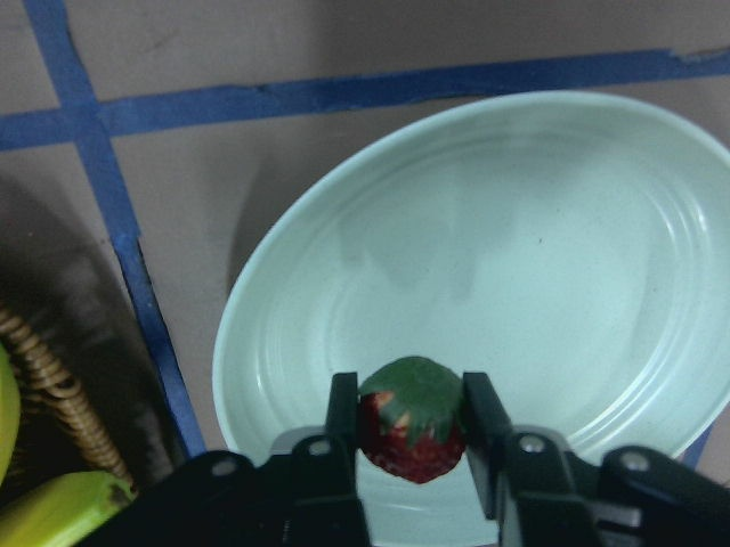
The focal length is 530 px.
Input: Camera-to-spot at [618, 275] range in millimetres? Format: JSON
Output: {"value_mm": 192}
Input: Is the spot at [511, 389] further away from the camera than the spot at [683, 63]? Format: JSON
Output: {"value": true}
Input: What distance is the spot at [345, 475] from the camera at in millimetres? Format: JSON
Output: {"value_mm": 100}
